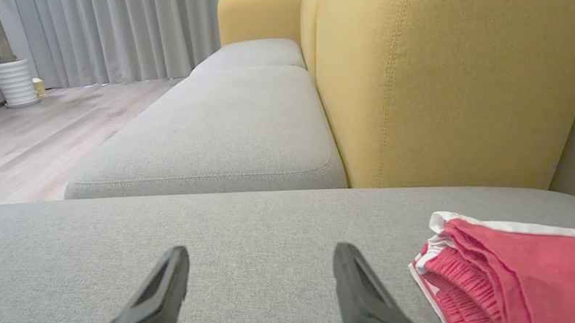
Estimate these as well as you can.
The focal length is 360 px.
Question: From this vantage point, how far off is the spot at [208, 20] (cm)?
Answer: The depth is 364.3 centimeters.

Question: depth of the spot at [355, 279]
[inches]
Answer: Maybe 3.6 inches.

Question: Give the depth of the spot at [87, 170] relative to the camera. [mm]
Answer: 680 millimeters or so.

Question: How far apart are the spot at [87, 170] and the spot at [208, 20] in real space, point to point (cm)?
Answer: 327.5 centimeters

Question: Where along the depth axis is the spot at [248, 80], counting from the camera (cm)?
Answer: Roughly 123.7 centimeters from the viewpoint.

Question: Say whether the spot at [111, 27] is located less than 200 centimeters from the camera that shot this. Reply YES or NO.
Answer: NO.

